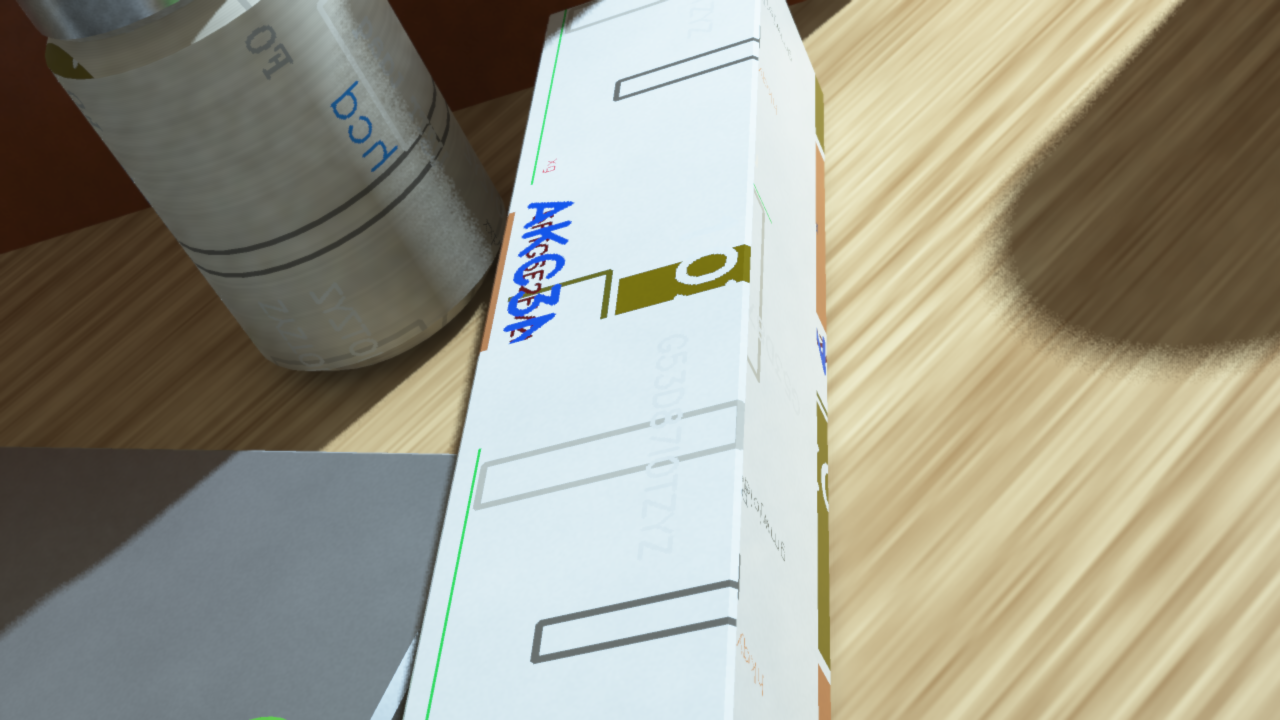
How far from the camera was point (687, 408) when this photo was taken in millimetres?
245

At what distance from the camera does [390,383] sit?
34.8cm

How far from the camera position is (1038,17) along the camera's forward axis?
1.146ft

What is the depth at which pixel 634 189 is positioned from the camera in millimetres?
291

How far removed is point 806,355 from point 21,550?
0.529 ft

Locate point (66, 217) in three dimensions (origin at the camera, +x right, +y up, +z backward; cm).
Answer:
(-15.1, 3.8, -45.3)

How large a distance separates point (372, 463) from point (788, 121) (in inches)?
3.89

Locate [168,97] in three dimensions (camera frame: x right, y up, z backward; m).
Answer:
(-0.084, 0.047, -0.306)

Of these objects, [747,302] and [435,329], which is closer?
[747,302]

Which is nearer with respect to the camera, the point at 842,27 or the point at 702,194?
the point at 702,194

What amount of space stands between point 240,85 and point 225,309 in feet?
0.326

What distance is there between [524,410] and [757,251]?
0.148 feet

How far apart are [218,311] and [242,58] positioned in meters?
0.104

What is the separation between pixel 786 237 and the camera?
0.960ft

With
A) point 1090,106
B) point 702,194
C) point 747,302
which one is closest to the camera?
point 747,302

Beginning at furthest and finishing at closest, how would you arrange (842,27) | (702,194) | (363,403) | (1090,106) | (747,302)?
(842,27) → (363,403) → (1090,106) → (702,194) → (747,302)

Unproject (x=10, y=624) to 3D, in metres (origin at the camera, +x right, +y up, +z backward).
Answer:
(-0.117, -0.049, -0.319)

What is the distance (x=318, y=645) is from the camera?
0.281 metres

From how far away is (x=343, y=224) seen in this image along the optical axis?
32.7 cm

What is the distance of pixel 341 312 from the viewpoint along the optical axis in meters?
0.338

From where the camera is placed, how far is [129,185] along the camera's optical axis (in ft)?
1.457

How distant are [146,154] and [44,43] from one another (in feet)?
0.388

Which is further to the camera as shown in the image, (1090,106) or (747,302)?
(1090,106)
